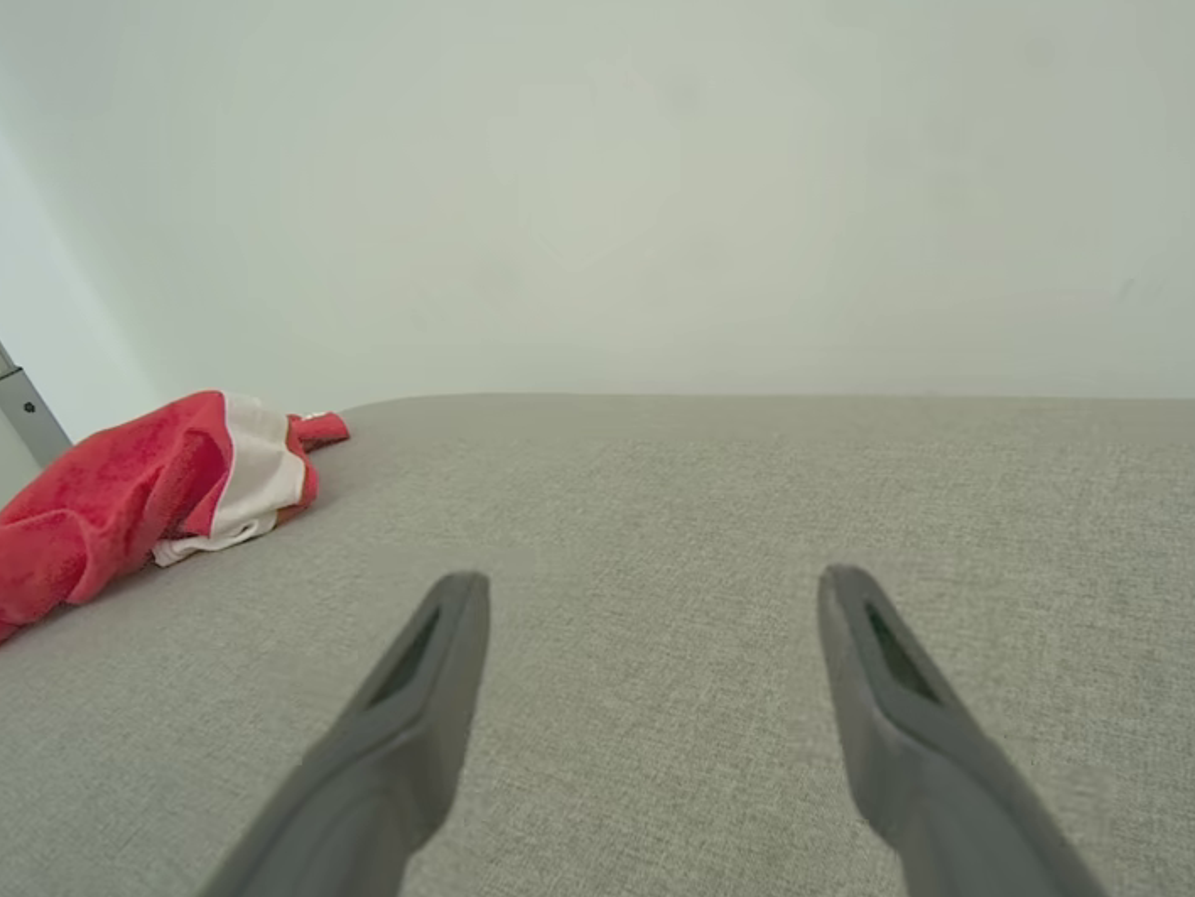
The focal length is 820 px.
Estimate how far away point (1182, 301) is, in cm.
46.6
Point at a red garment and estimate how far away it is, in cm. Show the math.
Location: (181, 480)
Endpoints: (61, 456), (114, 577)
Size in pixels = √((114 - 61)² + (577 - 456)²) = 132 px
True size ≈ 6.8 cm
Depth = focal length · true size / size in pixels = 820 · 6.8 / 132 = 42.2 cm
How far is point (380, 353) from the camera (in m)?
0.813
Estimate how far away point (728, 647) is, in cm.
26.1
